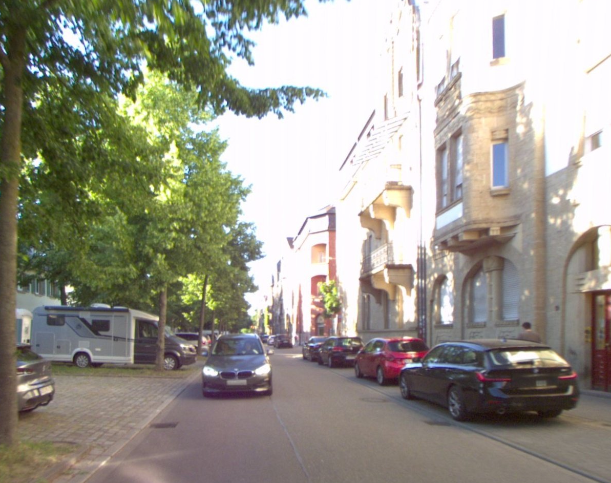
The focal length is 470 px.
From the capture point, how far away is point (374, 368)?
14.8 meters

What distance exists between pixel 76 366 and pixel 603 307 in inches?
693

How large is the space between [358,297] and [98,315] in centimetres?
1871

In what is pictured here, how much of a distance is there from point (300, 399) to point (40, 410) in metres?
6.16

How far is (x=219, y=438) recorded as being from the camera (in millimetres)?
7045

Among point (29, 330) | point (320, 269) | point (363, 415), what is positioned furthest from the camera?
point (320, 269)

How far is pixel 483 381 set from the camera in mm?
7989

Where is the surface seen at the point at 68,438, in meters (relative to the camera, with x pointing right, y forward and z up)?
(-3.83, 6.61, -3.10)

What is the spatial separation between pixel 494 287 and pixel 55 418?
41.8 ft

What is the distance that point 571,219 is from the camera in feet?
40.5

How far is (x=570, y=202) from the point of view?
488 inches

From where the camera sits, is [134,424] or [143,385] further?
[143,385]

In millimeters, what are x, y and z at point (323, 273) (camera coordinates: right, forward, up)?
(1683, 54698, -3871)

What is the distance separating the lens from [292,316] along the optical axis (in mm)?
70546

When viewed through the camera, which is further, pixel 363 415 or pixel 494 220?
pixel 494 220

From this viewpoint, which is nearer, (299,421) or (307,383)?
(299,421)

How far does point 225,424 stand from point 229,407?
6.45 feet

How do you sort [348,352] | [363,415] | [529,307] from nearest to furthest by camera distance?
[363,415], [529,307], [348,352]

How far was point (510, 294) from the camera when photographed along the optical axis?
47.5ft

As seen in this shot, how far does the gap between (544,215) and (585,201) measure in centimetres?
132

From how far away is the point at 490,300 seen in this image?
49.7 ft

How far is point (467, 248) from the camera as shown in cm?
1572

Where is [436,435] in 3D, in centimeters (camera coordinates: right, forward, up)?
(214, 766, -322)
